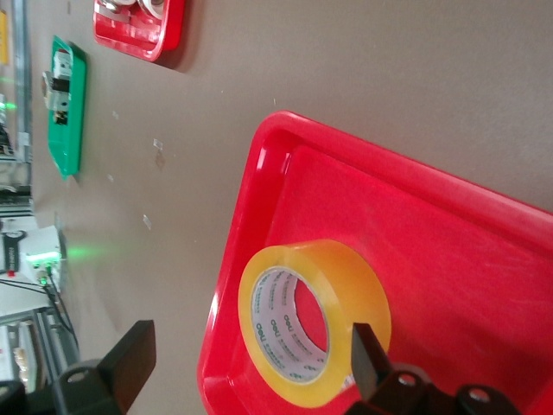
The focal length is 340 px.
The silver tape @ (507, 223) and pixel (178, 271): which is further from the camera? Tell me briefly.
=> I can't tell, because I don't see any silver tape.
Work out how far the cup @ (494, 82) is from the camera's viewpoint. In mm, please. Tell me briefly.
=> I'd need a view that shows the cup, and this one doesn't.
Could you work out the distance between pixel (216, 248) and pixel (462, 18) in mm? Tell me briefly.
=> The real-world distance between pixel (216, 248) and pixel (462, 18) is approximately 312 mm.
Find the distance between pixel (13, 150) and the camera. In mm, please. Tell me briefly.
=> The range from the camera to pixel (13, 150) is 2203 mm.
